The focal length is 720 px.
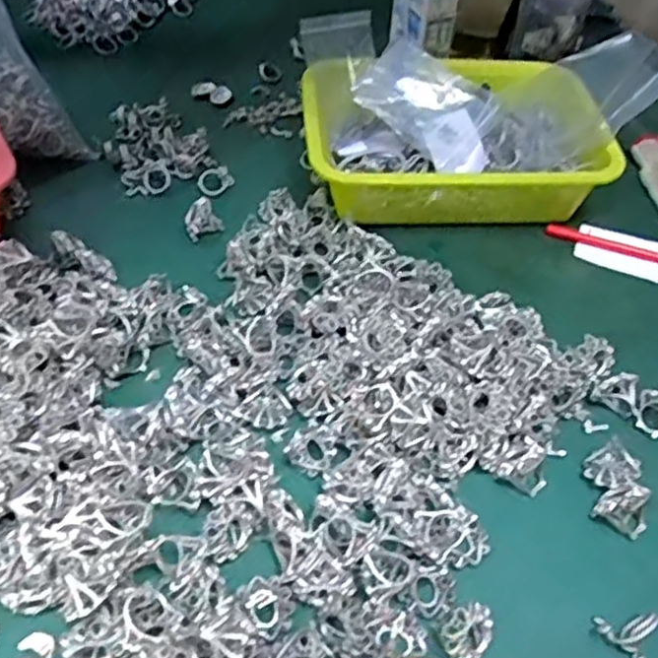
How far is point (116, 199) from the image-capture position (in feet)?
2.239

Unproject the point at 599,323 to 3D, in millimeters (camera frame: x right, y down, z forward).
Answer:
(230, -4, 612)

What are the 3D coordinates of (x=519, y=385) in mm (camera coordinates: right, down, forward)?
(132, 39, 496)

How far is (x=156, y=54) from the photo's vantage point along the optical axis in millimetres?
873

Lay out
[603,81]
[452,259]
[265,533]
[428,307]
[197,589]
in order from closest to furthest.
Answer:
[197,589], [265,533], [428,307], [452,259], [603,81]

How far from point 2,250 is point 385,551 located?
1.152ft

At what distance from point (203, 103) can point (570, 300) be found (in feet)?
1.449

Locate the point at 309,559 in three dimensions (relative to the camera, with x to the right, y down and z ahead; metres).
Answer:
(-0.011, 0.132, 0.409)

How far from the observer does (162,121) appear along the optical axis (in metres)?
0.734

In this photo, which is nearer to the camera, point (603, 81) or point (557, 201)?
point (557, 201)

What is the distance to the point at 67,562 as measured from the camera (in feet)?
1.235

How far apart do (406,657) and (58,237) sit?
0.417 m

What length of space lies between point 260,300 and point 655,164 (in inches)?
17.82

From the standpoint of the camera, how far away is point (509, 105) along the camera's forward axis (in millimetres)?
722

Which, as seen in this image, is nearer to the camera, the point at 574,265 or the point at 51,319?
the point at 51,319

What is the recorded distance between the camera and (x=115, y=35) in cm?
86.1

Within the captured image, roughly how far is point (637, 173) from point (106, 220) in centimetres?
52.7

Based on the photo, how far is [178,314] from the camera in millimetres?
562

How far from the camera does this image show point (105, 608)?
38.9 cm

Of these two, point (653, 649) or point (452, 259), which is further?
point (452, 259)

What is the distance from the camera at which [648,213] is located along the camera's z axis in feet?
2.244

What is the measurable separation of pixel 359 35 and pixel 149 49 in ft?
0.992

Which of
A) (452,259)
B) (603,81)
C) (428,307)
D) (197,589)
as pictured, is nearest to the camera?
(197,589)
